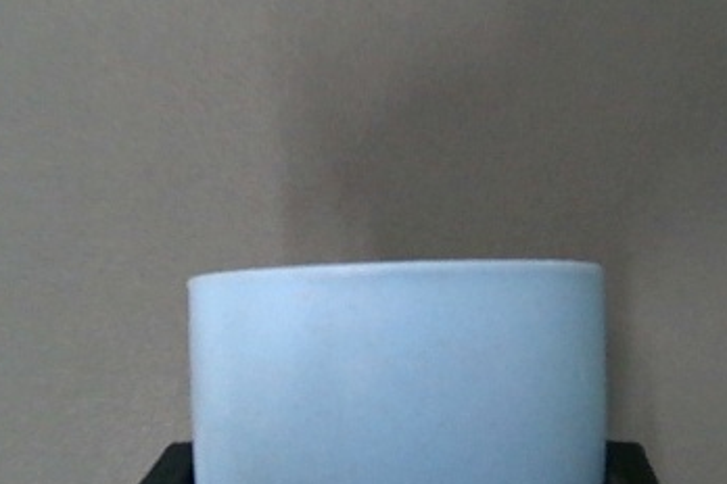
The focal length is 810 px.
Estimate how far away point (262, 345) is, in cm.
12.0
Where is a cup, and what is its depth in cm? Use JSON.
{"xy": [400, 416], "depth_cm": 11.6}
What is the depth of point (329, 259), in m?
0.230
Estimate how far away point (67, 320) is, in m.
0.225
